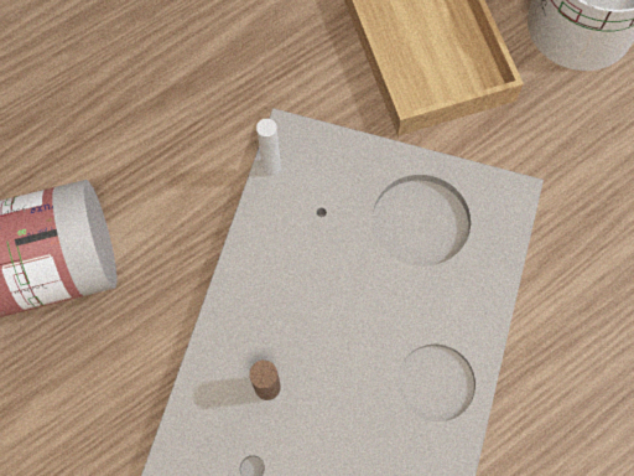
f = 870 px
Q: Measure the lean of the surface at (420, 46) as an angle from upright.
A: 90°
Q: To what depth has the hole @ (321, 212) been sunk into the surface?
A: 1 centimeter
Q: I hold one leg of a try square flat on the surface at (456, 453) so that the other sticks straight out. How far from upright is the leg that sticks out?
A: 0°
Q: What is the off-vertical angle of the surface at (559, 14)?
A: 0°
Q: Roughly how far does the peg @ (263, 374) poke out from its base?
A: 3 centimeters
